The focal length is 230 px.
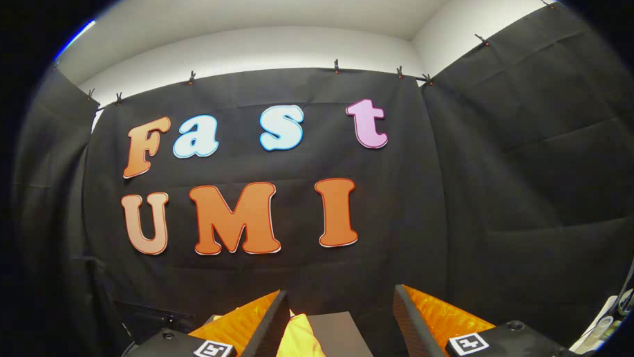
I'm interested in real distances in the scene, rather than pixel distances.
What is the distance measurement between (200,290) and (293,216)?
642 millimetres

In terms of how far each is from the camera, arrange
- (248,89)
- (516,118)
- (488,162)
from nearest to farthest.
(516,118), (488,162), (248,89)

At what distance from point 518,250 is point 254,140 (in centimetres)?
141.3

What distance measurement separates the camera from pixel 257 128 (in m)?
1.14

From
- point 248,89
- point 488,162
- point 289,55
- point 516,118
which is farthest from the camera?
point 289,55

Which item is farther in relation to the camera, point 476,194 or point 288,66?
point 288,66

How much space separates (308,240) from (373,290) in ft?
1.50

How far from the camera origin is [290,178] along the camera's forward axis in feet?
3.52

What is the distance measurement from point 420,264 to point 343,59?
2.48 metres

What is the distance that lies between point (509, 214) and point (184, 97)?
75.28 inches

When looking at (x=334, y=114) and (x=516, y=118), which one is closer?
(x=516, y=118)

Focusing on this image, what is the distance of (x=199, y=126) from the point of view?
111.0 cm

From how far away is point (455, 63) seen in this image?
1.00m

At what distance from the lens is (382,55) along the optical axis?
7.886 ft

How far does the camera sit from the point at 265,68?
4.347 ft

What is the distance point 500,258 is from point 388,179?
756 millimetres

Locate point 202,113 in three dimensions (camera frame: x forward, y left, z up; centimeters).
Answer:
(113.6, 66.1, 43.7)

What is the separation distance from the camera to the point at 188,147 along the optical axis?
1.06m

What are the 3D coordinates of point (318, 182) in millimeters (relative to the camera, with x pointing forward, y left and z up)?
(1091, -6, -20)

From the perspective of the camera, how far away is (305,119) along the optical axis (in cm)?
119.3

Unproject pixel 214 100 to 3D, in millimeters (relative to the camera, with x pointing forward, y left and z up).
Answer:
(1174, 609, 536)

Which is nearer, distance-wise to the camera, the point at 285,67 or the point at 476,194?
the point at 476,194

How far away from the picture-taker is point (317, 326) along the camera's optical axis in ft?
1.64
